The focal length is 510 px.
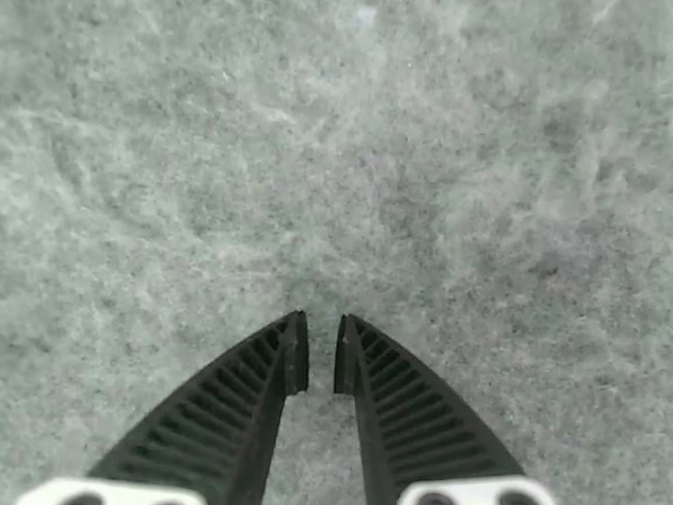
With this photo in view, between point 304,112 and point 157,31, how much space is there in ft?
0.131

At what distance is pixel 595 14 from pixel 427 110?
51 millimetres

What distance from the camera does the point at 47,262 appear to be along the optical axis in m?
0.123

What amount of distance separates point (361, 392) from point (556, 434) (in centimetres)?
7.1

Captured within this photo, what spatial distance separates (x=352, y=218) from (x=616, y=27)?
0.085 m

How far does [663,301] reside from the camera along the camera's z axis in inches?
5.62

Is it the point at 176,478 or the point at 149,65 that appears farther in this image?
the point at 149,65

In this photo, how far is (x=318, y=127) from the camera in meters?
0.128

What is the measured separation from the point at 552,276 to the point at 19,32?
0.475 ft

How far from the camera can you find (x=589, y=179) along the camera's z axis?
0.448 feet

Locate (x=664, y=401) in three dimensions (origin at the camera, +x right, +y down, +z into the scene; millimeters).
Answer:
(91, 41, 145)

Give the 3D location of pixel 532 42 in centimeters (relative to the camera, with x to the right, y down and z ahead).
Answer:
(5.0, -5.4, 13.3)

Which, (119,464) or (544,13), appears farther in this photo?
(544,13)

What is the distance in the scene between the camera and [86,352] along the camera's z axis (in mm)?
126

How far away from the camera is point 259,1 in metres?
0.124

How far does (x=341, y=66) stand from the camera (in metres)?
0.128

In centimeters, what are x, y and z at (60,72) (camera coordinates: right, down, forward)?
(-6.5, -4.3, 12.1)

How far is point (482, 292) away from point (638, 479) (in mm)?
70

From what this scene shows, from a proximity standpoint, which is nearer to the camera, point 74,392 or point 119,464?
point 119,464

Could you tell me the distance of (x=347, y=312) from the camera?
0.132 meters

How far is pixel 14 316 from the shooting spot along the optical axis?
0.123 metres
